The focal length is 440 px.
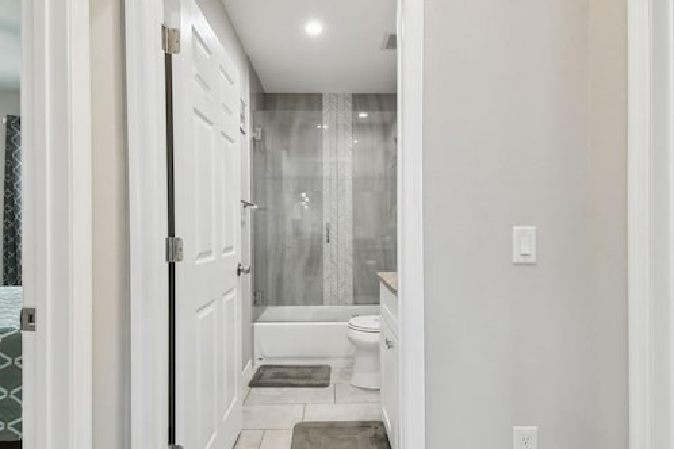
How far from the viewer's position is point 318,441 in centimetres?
231

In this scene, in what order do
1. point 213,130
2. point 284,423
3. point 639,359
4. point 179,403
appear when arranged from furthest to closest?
point 284,423 > point 213,130 > point 179,403 > point 639,359

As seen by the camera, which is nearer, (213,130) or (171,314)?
(171,314)

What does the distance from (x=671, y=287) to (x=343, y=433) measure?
5.89 feet

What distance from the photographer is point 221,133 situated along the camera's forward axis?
1.96 meters

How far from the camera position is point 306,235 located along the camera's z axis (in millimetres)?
4393

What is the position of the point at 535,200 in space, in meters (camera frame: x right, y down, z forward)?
(0.60, -0.07, 1.34)

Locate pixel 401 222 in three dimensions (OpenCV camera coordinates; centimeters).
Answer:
(20, -1, 138)

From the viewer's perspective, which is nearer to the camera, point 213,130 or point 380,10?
point 213,130

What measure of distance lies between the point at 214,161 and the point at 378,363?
186 cm

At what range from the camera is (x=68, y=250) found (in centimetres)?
117

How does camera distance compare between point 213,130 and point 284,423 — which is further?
point 284,423

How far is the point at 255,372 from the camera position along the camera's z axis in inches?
137

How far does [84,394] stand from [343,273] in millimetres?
3291

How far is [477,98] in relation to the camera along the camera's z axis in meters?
1.34

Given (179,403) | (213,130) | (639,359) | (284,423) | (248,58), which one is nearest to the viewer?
(639,359)

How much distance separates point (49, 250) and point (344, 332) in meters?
2.83

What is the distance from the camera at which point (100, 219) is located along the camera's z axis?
1.28 meters

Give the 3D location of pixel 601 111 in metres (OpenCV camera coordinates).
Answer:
(0.77, -0.33, 1.28)

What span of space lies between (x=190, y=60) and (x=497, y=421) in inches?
61.7

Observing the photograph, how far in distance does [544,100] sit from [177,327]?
1382 millimetres

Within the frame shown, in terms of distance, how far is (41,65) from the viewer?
1151 mm

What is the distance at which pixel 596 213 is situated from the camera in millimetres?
1307
